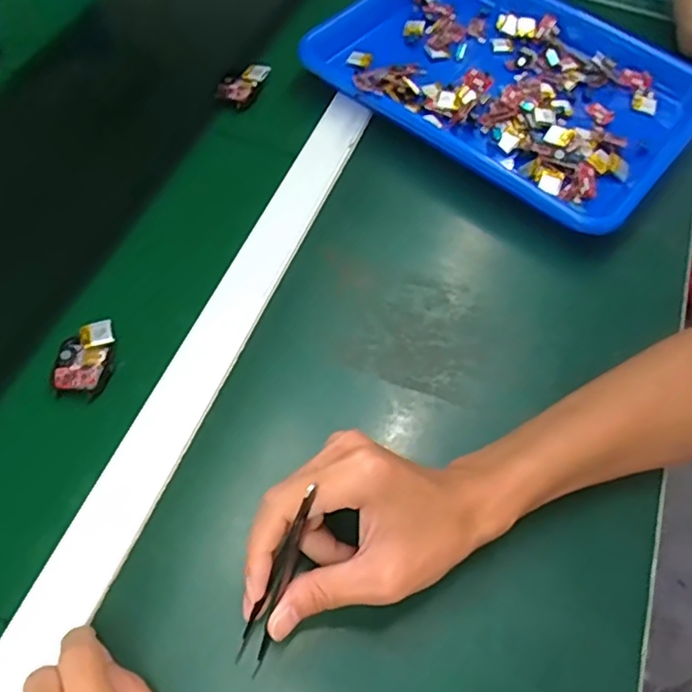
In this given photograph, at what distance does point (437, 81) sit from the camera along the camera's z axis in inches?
22.31

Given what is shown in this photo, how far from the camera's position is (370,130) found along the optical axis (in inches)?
21.81

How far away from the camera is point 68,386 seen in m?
0.396

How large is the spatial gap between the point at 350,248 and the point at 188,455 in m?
0.202

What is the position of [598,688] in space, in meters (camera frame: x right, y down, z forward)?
(0.140, 0.190, 0.330)

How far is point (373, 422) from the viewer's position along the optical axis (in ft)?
1.322

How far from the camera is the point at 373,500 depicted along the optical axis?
288 mm

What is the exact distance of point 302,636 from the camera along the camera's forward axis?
1.078 feet

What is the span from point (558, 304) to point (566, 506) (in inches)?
6.30

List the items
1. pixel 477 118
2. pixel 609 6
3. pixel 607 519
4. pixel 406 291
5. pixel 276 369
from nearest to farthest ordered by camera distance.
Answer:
pixel 607 519
pixel 276 369
pixel 406 291
pixel 477 118
pixel 609 6

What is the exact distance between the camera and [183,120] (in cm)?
127.8

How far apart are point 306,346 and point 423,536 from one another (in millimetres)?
171

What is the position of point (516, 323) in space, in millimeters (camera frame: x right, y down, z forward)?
(127, -17, 445)

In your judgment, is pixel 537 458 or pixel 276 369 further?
pixel 276 369

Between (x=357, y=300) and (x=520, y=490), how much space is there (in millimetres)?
187

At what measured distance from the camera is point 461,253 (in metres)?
0.492

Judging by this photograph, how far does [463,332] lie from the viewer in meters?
0.443

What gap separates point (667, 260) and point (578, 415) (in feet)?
0.653

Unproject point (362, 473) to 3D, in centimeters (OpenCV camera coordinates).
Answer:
(0.8, 6.2, 28.8)

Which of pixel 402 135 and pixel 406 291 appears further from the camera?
pixel 402 135

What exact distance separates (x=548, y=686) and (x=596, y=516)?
100 millimetres

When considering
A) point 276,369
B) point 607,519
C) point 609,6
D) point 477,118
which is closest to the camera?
point 607,519

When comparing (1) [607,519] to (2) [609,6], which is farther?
(2) [609,6]
